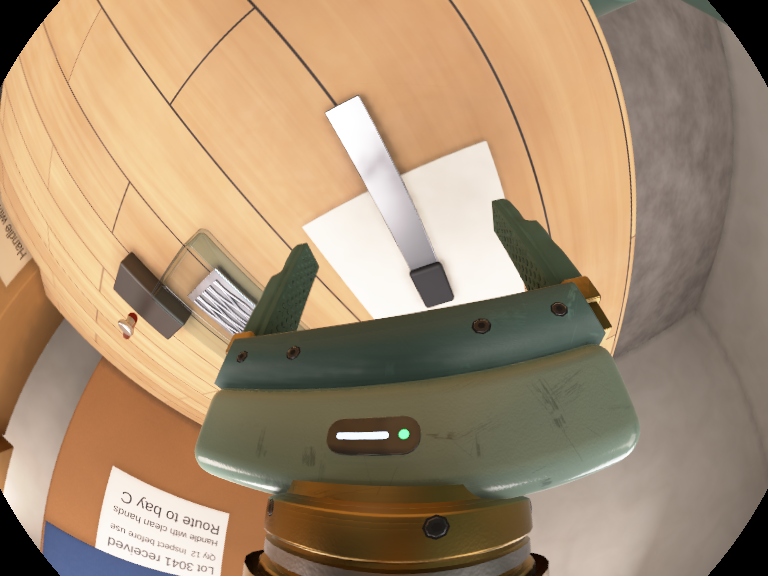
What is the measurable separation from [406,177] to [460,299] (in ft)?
0.494

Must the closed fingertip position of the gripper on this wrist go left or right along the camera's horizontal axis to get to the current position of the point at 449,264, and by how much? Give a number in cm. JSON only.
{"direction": "right", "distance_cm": 5.7}

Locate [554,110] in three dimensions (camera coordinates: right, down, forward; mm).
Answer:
(141, -147, 148)

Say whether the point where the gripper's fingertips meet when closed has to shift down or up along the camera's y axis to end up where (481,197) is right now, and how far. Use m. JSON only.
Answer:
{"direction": "up", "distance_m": 0.047}

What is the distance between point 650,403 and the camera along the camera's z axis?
1263mm

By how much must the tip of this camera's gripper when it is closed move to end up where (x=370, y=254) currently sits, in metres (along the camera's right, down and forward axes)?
(-0.022, -0.001, 0.102)

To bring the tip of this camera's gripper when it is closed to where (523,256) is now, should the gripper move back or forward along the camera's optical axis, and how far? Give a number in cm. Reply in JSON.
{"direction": "back", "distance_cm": 4.9}

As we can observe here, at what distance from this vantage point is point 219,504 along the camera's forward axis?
729mm

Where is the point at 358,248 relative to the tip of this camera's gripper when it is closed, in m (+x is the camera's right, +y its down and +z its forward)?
(-0.033, -0.006, 0.098)

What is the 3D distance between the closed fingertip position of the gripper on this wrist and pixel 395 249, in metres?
0.097

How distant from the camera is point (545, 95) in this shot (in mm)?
141

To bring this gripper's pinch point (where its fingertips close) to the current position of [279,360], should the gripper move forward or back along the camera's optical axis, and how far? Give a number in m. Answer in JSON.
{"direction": "back", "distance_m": 0.081}

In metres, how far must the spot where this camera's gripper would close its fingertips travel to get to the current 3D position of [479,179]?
0.104

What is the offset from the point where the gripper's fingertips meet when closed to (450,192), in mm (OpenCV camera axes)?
(47, -49, 56)

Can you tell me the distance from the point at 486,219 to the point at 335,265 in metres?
0.153

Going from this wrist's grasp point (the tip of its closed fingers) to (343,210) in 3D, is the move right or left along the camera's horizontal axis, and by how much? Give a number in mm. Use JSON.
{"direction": "left", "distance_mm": 44}

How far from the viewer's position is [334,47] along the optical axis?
131 millimetres

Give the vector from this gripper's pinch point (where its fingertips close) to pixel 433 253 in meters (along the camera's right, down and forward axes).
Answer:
(0.038, -0.001, 0.095)

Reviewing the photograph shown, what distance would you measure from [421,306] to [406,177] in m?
0.149

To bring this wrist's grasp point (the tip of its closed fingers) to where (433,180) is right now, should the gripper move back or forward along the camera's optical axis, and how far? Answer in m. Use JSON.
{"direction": "forward", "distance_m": 0.050}
